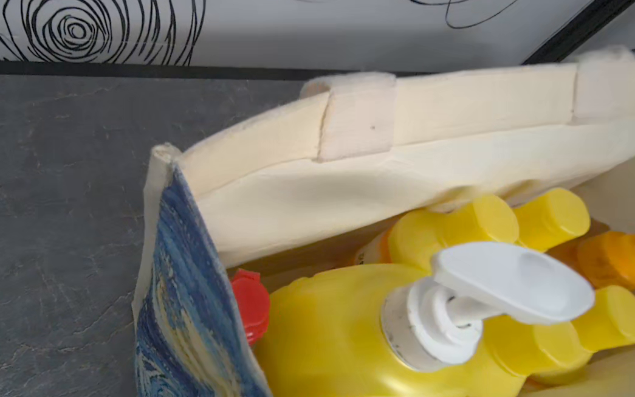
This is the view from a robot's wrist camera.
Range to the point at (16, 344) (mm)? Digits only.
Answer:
284
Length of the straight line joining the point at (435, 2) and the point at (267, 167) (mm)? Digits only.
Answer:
540
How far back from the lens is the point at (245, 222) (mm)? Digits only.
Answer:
195
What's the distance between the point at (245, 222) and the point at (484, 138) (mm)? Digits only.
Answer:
139
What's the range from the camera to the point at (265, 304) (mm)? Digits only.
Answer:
185
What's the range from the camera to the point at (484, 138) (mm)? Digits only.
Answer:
251
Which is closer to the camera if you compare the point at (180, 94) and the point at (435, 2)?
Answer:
point at (180, 94)
